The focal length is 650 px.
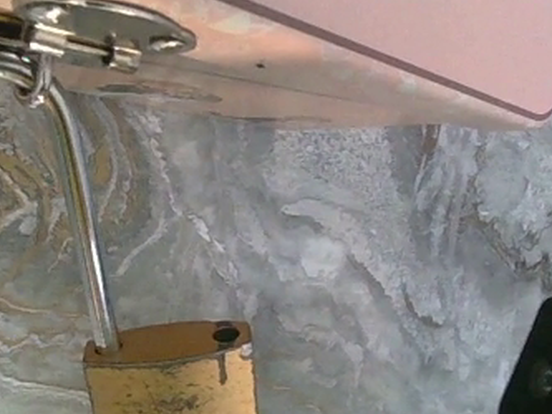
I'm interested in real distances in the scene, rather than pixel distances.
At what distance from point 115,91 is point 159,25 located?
0.07 m

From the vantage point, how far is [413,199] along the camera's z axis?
0.888 ft

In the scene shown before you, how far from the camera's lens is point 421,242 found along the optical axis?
0.911 ft

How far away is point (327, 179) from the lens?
230 millimetres

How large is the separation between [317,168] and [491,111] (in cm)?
9.6

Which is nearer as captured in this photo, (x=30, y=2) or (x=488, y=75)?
(x=30, y=2)

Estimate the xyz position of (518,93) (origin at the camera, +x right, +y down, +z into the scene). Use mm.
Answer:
(52, -25, 138)

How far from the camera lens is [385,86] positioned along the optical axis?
0.374 ft

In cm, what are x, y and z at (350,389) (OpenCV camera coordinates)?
(2.9, 7.0, 24.4)

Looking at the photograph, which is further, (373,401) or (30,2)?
(373,401)

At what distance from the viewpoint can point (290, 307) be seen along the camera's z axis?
218 millimetres

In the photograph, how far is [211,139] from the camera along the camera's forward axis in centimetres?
19.1

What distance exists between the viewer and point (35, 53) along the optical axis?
0.09 meters

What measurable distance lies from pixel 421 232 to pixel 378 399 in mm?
73

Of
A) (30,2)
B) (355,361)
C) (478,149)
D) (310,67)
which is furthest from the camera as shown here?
(478,149)

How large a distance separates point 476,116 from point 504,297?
22.7 centimetres

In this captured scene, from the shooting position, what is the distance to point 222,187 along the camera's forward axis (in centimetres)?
19.5
